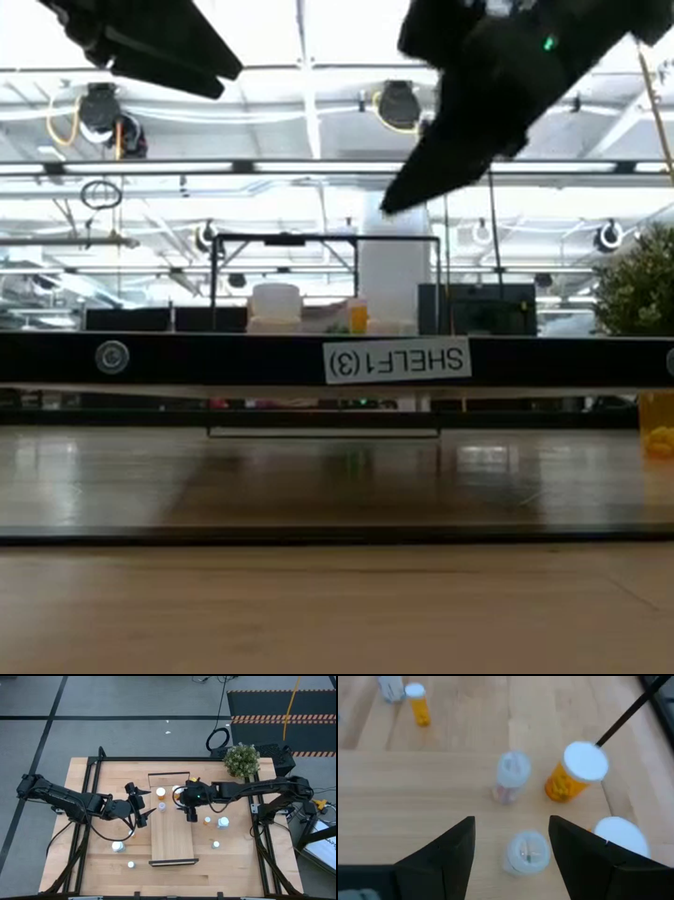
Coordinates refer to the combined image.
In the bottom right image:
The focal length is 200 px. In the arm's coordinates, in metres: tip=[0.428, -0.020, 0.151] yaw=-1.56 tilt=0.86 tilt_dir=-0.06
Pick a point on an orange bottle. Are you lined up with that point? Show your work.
Orange bottle: pixel (574, 773)
Going straight down, the gripper lands at: (493, 859)
Gap right in the image ≈ 0.069 m
Gap up in the image ≈ 0.067 m
Image right, in the arm's axes = (cos(yaw), sin(yaw)) = (cos(-1.56), sin(-1.56)) = (0.011, -1.000)
Image up, in the arm's axes = (-sin(yaw), cos(yaw)) = (1.000, 0.011)
Move = gap right × image right + gap up × image up = 0.069 × (0.011, -1.000) + 0.067 × (1.000, 0.011) = (0.068, -0.068) m
New position = tip + move = (0.428, -0.020) + (0.068, -0.068) = (0.496, -0.088) m
Length of the move = √(0.068² + (-0.068)²) = 0.096 m
Lined up (within 0.02 m)? 0.096 ≥ 0.02, so no
